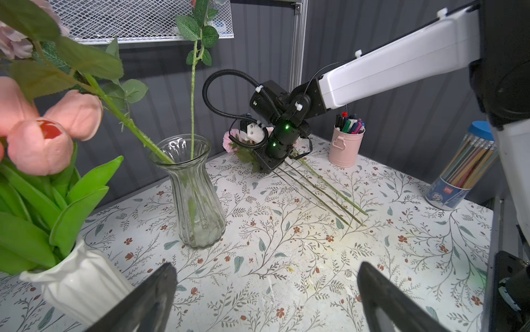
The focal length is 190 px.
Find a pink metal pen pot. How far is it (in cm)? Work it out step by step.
Location: (345, 147)
Edge pixels: (342, 167), (349, 133)
Size in pixels = √((349 − 342)² + (167 − 133)²) = 35 px
Physical size ≈ 11.0 cm
Depth = focal length × physical size / size in pixels = 190 × 11.0 / 35 = 59.7 cm
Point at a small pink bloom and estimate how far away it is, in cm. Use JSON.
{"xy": [78, 111], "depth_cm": 16.5}
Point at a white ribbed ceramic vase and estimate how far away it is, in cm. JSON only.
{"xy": [83, 286], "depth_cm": 21.5}
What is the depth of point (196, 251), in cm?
39.6
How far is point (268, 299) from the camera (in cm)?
32.9
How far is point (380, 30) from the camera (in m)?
0.564
